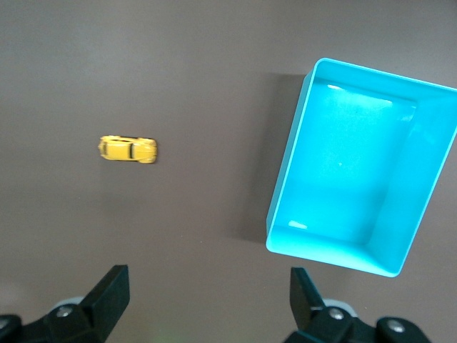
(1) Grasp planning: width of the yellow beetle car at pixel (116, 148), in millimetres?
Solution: A gripper closing on the yellow beetle car at pixel (116, 148) needs an opening of about 43mm.
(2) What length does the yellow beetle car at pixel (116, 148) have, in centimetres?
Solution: Measured along its longest side, the yellow beetle car at pixel (116, 148) is about 10.7cm.
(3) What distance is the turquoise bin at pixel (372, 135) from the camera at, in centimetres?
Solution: In camera coordinates, the turquoise bin at pixel (372, 135) has a depth of 52.6cm.
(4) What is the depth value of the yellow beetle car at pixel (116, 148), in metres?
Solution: Relative to the camera, the yellow beetle car at pixel (116, 148) sits at a depth of 0.498m.
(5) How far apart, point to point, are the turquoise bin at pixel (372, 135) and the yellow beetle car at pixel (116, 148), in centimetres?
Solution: The turquoise bin at pixel (372, 135) and the yellow beetle car at pixel (116, 148) are 47.9cm apart.
